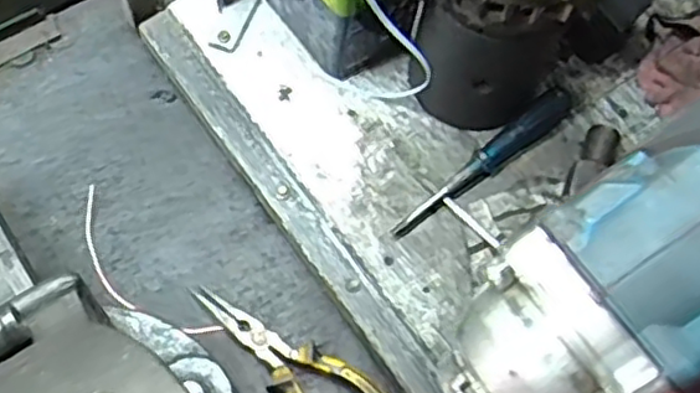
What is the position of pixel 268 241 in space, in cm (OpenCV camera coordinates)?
(-7.2, 3.9, 67.1)

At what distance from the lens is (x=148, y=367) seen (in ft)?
1.19

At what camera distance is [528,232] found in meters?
0.20

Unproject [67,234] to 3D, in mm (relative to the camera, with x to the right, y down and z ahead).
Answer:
(-244, 33, 657)

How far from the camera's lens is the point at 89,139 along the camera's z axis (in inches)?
28.04

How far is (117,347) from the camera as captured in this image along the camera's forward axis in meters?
0.38

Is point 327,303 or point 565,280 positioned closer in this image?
point 565,280

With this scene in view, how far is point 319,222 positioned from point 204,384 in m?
0.17

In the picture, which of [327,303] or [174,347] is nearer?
[174,347]

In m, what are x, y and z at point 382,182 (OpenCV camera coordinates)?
(0.027, -0.011, 0.672)

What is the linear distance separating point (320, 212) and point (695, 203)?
488mm

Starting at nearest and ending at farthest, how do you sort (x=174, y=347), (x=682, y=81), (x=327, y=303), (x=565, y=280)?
(x=565, y=280)
(x=174, y=347)
(x=327, y=303)
(x=682, y=81)

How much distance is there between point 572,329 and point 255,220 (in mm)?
512

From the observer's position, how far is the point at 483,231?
654 millimetres

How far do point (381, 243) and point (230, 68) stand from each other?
21.7cm

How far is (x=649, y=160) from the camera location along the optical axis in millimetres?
198

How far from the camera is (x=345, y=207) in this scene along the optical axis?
65.8 cm

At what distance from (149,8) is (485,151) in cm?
34.0

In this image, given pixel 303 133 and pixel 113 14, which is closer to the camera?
pixel 303 133

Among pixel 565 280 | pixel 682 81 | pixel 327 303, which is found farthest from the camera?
pixel 682 81

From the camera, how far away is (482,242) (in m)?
0.65

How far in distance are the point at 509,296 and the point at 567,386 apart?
26mm

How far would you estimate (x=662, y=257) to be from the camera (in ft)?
0.59
